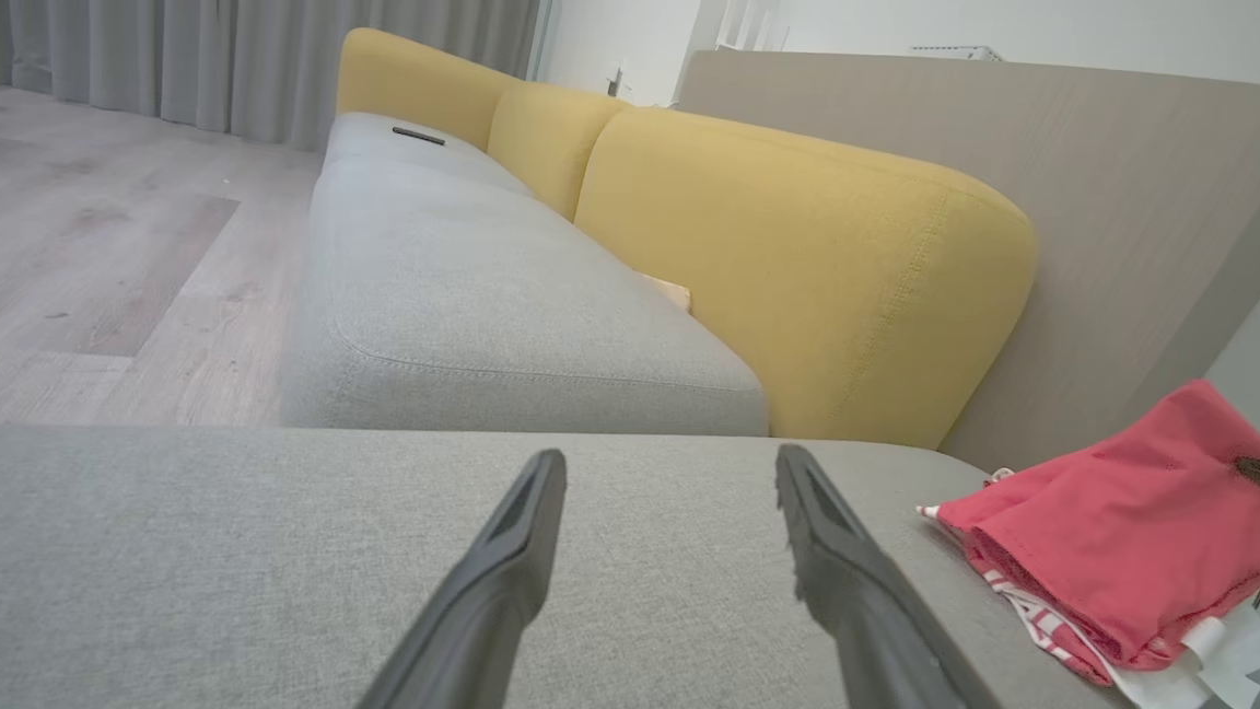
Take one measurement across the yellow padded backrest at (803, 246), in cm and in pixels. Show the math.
True size ≈ 43.0 cm
Edge pixels: (769, 411), (826, 141)
Size in the image = √((826 − 769)² + (411 − 141)²) = 276 px
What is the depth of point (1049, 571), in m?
0.330
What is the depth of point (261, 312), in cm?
114.4
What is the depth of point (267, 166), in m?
2.272
